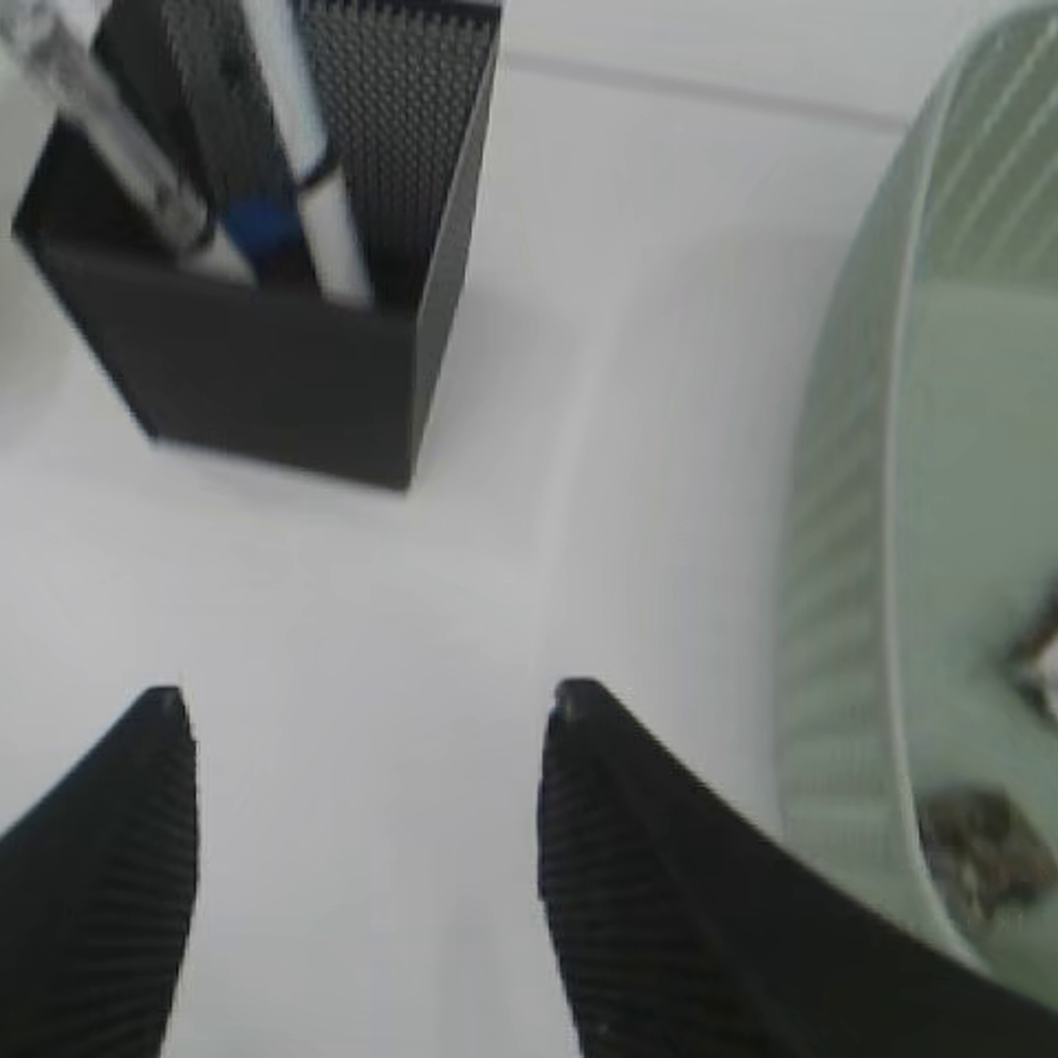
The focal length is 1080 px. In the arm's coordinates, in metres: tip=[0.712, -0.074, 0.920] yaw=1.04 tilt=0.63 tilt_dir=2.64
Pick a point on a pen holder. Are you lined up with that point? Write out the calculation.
Pen holder: at (274, 373)
Where the gripper would land if lowered straight down: (367, 714)
Offset right in the picture ≈ -0.018 m
Offset up in the picture ≈ 0.067 m
Picture right, in the arm's axes = (cos(yaw), sin(yaw)) = (cos(1.04), sin(1.04)) = (0.506, 0.862)
Picture up, in the arm's axes = (-sin(yaw), cos(yaw)) = (-0.862, 0.506)
Move = offset right × picture right + offset up × picture up = -0.018 × (0.506, 0.862) + 0.067 × (-0.862, 0.506) = (-0.067, 0.018) m
Goal = tip + move = (0.712, -0.074) + (-0.067, 0.018) = (0.645, -0.056) m
Length of the move = √((-0.067)² + 0.018²) = 0.069 m
Lined up (within 0.02 m)? 0.069 ≥ 0.02, so no
